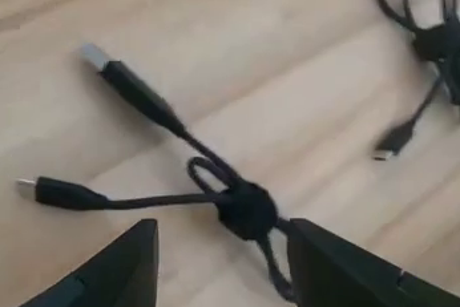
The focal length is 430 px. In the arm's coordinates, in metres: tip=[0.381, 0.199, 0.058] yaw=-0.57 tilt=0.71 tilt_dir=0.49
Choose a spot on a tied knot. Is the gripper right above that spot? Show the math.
Tied knot: pixel (442, 40)
Where the gripper would land: (149, 255)
Gap right in the image ≈ 0.156 m
Gap up in the image ≈ 0.116 m
Image right, in the arm's axes = (cos(yaw), sin(yaw)) = (cos(-0.57), sin(-0.57)) = (0.842, -0.540)
Image up, in the arm's axes = (-sin(yaw), cos(yaw)) = (0.540, 0.842)
Move = gap right × image right + gap up × image up = 0.156 × (0.842, -0.540) + 0.116 × (0.540, 0.842) = (0.194, 0.013) m
Goal = tip + move = (0.381, 0.199) + (0.194, 0.013) = (0.575, 0.212) m
Distance to move = √(0.194² + 0.013²) = 0.194 m
Lined up (within 0.02 m)? 0.194 ≥ 0.02, so no
